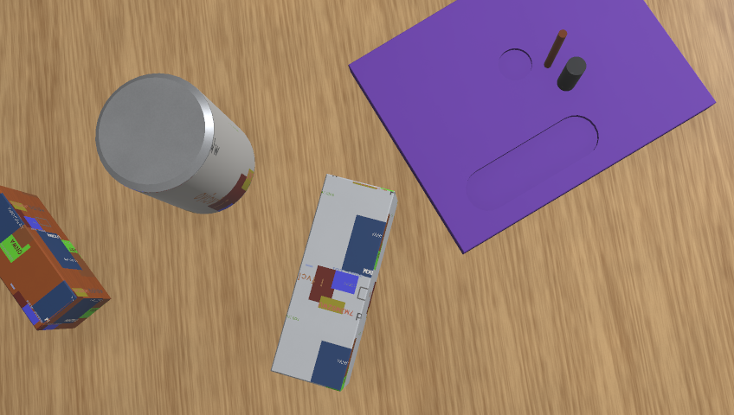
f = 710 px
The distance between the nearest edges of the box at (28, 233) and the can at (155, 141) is 8.0 cm.
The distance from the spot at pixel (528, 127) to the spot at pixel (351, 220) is 14.4 cm.
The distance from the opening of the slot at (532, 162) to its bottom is 0.4 cm.
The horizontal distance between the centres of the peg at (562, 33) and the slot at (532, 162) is 7.2 cm.
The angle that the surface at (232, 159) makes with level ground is 90°.
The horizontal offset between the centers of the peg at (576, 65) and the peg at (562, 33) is 1.8 cm.
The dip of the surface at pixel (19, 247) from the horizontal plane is 0°.
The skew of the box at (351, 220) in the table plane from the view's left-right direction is 75°.
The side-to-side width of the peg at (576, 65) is 1.3 cm.
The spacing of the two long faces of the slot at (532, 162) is 3.1 cm.
